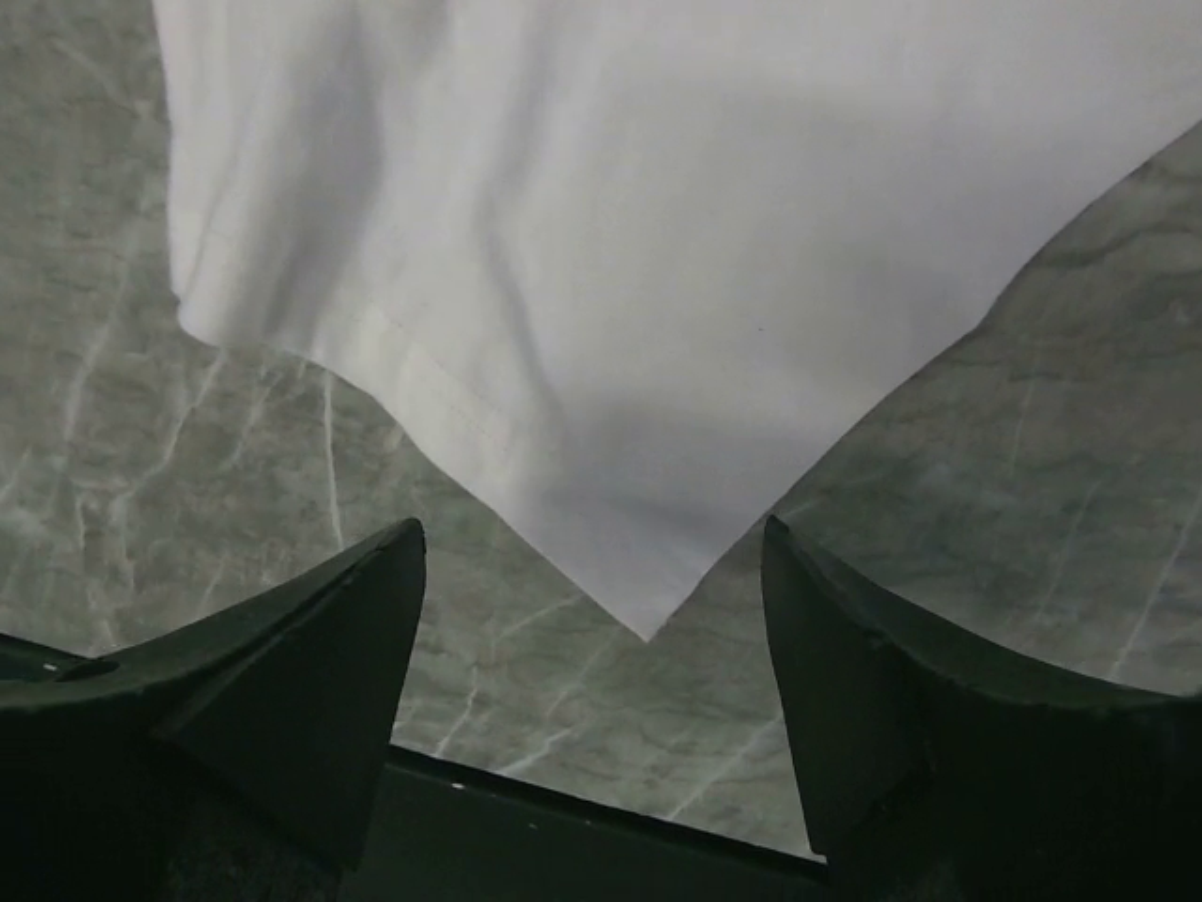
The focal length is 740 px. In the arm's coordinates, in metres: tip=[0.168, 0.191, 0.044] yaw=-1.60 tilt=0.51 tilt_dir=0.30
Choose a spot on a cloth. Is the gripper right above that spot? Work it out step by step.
Cloth: pixel (628, 245)
Where the gripper would land: (622, 467)
Offset right in the image ≈ 0.000 m
Offset up in the image ≈ 0.053 m
Image right, in the arm's axes = (cos(yaw), sin(yaw)) = (cos(-1.60), sin(-1.60)) = (-0.029, -1.000)
Image up, in the arm's axes = (-sin(yaw), cos(yaw)) = (1.000, -0.029)
Move = offset right × image right + offset up × image up = 0.000 × (-0.029, -1.000) + 0.053 × (1.000, -0.029) = (0.053, -0.002) m
Target = tip + move = (0.168, 0.191) + (0.053, -0.002) = (0.221, 0.189) m
Length of the move = √(0.053² + (-0.002)²) = 0.053 m
Lined up (within 0.02 m)? 0.053 ≥ 0.02, so no
